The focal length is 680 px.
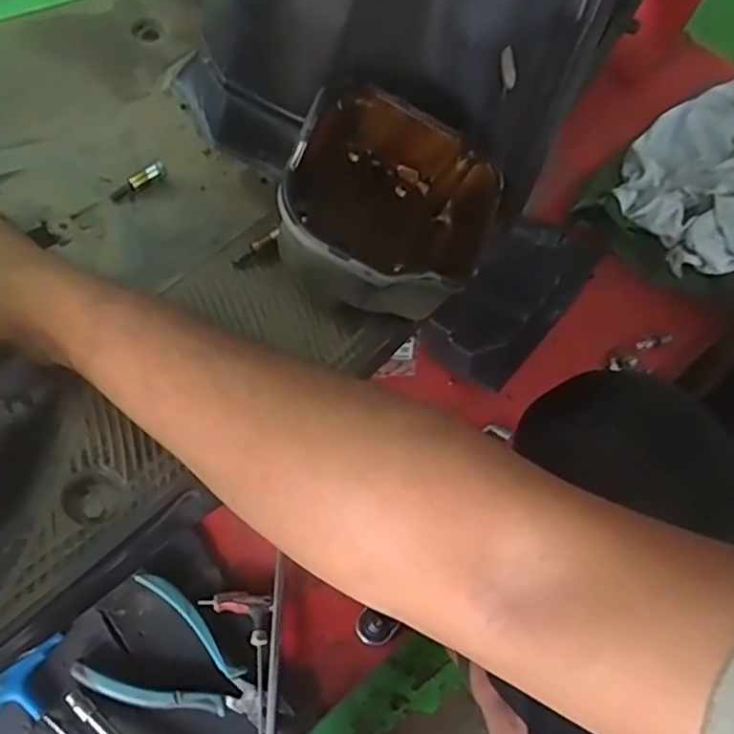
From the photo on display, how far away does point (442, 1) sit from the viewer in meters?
0.43

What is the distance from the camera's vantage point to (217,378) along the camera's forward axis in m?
0.29

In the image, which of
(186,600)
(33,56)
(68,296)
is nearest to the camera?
(68,296)

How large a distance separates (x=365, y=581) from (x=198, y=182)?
1.034 feet

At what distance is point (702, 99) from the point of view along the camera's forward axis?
0.86 meters

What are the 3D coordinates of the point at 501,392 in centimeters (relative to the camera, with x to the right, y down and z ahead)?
(13.4, 2.9, 70.9)

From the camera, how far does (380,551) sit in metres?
0.27

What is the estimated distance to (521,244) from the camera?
773 mm

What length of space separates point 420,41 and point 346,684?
494 millimetres

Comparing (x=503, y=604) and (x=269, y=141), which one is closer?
(x=503, y=604)

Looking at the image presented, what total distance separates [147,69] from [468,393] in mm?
411

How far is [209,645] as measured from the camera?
1.816 ft

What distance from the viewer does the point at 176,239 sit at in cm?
44.3

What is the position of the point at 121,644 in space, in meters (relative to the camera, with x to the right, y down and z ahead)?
(-0.220, 0.248, 0.561)

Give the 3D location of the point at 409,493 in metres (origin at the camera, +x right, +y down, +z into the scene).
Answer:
(0.016, 0.051, 0.266)

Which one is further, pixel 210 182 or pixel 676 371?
pixel 676 371

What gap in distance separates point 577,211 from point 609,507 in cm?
60.1

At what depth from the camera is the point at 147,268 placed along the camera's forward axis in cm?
42.3

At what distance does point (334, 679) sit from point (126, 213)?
1.363 feet

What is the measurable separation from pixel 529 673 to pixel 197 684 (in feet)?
1.30

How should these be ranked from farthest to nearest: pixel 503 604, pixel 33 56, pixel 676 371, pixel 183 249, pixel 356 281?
pixel 676 371
pixel 33 56
pixel 183 249
pixel 356 281
pixel 503 604

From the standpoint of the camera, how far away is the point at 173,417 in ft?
0.98

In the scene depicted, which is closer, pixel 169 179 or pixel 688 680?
pixel 688 680
